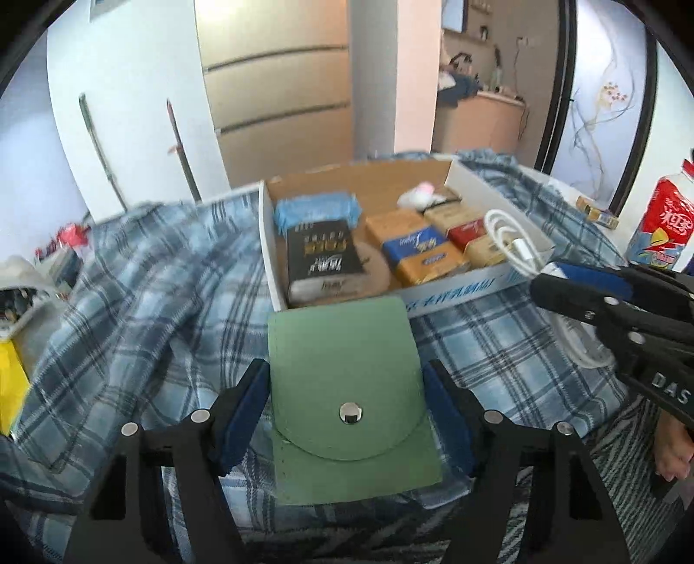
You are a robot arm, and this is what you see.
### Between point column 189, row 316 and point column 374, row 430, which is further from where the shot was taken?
point column 189, row 316

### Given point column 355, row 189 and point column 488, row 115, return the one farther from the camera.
point column 488, row 115

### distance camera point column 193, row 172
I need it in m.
around 1.189 m

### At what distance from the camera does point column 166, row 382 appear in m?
around 0.155 m

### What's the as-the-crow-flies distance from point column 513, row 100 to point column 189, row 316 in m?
around 1.921 m

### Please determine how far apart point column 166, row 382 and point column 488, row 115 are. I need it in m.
around 1.744 m

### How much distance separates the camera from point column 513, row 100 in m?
around 1.093 m

